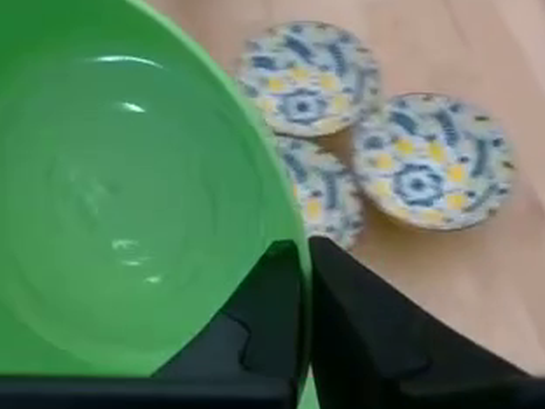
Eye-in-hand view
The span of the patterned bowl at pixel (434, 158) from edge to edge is 11.9 cm.
